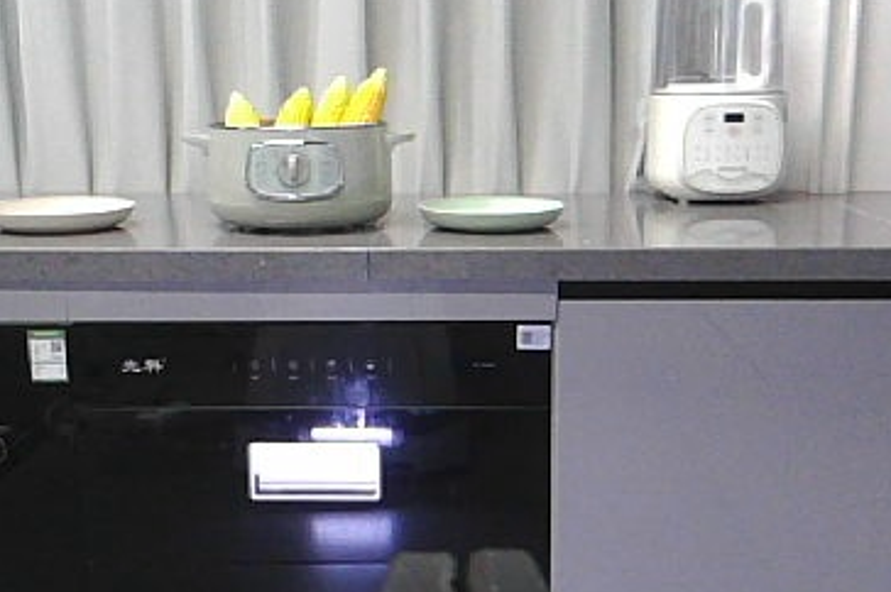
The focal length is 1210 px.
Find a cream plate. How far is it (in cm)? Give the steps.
Pixel: (478, 211)
Edge pixels: (422, 214), (559, 214)
Size in pixels = 559 - 422 = 137 px
Real size ≈ 18.0 cm
Distance from the camera = focal length · real size / size in pixels = 1210 · 18.0 / 137 = 159.0 cm
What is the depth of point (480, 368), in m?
1.493
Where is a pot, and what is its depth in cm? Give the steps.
Pixel: (272, 179)
Edge pixels: (207, 178), (390, 175)
Size in pixels = √((390 - 207)² + (178 - 175)²) = 183 px
Real size ≈ 23.8 cm
Distance from the camera = focal length · real size / size in pixels = 1210 · 23.8 / 183 = 157.4 cm
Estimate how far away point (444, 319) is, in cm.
147.8
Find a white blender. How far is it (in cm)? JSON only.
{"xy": [718, 94], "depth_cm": 184.2}
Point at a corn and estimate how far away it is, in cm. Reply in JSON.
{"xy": [363, 108], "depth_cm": 163.0}
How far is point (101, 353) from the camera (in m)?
1.489
